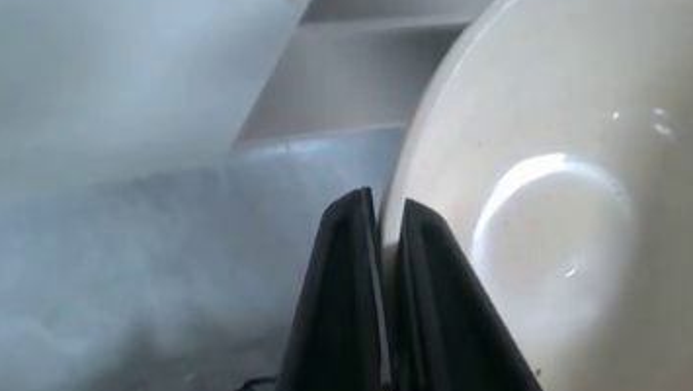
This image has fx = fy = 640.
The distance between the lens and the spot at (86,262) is 78.4 cm.
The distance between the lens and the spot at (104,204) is 80.5 cm.
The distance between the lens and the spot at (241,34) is 44.2 cm.
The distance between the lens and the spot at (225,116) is 60.8 cm.
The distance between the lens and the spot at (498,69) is 13.2 cm.
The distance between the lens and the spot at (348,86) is 81.8 cm.
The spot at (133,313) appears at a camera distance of 79.1 cm.
